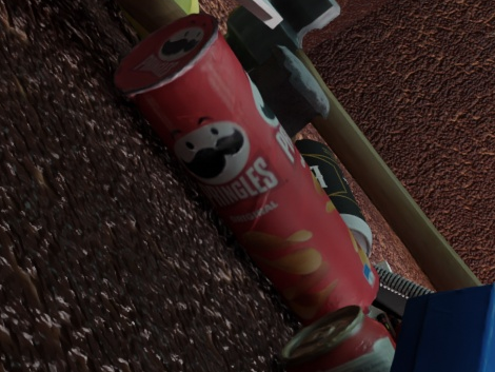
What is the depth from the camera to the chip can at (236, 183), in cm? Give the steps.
Edges: (153, 32), (331, 312)
Real span across the view ≈ 21.8 cm
Span in the image = √((331 − 153)² + (312 − 32)²) = 332 px
Focal length ≈ 970 px
Depth = focal length × real span / span in the image = 970 × 21.8 / 332 = 63.7 cm
